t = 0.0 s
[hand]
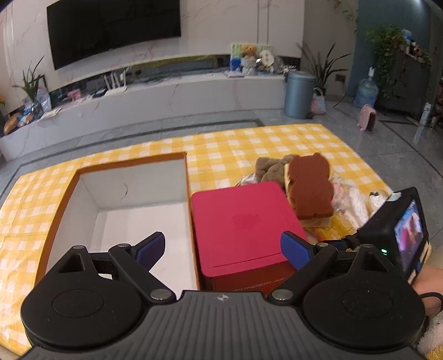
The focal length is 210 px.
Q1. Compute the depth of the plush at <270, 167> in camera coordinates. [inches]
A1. 14.8 inches.

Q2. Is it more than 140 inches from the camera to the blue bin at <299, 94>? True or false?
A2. False.

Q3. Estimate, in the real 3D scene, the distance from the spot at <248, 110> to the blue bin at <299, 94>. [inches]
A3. 18.5 inches.

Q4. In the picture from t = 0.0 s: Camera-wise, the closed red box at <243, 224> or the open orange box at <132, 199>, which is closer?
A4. The closed red box.

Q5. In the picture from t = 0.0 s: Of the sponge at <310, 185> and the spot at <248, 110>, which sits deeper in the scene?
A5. The spot at <248, 110>.

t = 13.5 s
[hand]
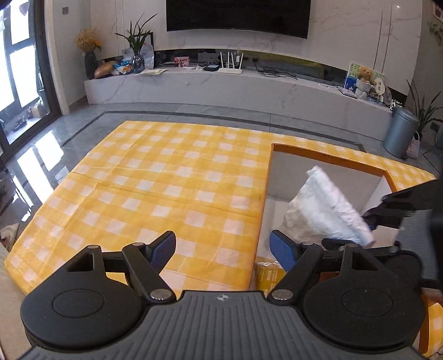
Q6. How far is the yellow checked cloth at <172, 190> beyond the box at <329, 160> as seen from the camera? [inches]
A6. 3.6 inches.

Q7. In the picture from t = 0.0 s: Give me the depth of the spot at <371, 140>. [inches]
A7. 55.1 inches.

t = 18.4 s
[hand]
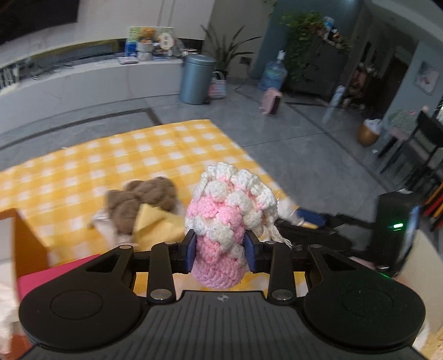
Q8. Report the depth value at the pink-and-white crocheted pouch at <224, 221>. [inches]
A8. 4.9 inches.

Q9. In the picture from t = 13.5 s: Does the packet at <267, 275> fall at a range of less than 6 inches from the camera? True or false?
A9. False.

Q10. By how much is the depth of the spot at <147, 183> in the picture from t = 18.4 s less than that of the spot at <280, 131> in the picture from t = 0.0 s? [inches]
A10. 11.8 inches.

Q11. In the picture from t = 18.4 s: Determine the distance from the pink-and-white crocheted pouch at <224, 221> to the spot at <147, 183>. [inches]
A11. 8.7 inches.

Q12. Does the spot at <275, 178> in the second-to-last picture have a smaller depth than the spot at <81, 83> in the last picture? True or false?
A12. True.

